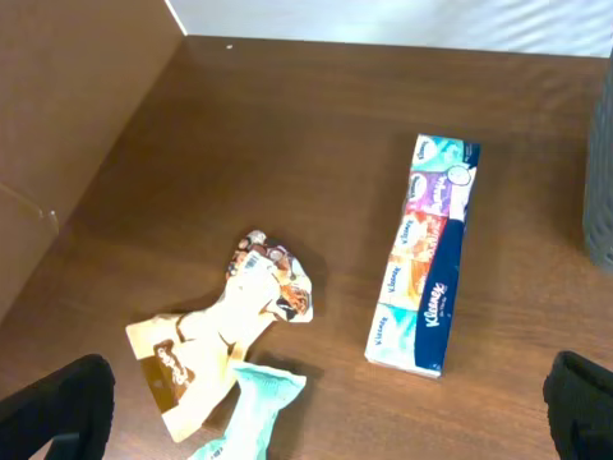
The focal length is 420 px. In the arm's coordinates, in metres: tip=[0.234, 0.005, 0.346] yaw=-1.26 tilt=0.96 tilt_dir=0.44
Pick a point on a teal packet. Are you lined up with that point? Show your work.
Teal packet: at (272, 387)
Spot straight below the gripper: (407, 435)
Offset right in the picture ≈ -0.134 m
Offset up in the picture ≈ 0.044 m
Picture right, in the arm's axes = (cos(yaw), sin(yaw)) = (cos(-1.26), sin(-1.26)) = (0.306, -0.952)
Picture up, in the arm's axes = (-sin(yaw), cos(yaw)) = (0.952, 0.306)
Move = offset right × picture right + offset up × picture up = -0.134 × (0.306, -0.952) + 0.044 × (0.952, 0.306) = (0.001, 0.141) m
Goal = tip + move = (0.234, 0.005) + (0.001, 0.141) = (0.235, 0.146) m
Distance to move = √(0.001² + 0.141²) = 0.141 m
Lined up (within 0.02 m)? 0.141 ≥ 0.02, so no
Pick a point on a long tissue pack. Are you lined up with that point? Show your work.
Long tissue pack: at (409, 337)
Spot straight below the gripper: (407, 435)
Offset right in the picture ≈ 0.010 m
Offset up in the picture ≈ 0.083 m
Picture right, in the arm's axes = (cos(yaw), sin(yaw)) = (cos(-1.26), sin(-1.26)) = (0.306, -0.952)
Picture up, in the arm's axes = (-sin(yaw), cos(yaw)) = (0.952, 0.306)
Move = offset right × picture right + offset up × picture up = 0.010 × (0.306, -0.952) + 0.083 × (0.952, 0.306) = (0.082, 0.016) m
Goal = tip + move = (0.234, 0.005) + (0.082, 0.016) = (0.316, 0.021) m
Distance to move = √(0.082² + 0.016²) = 0.084 m
Lined up (within 0.02 m)? 0.084 ≥ 0.02, so no
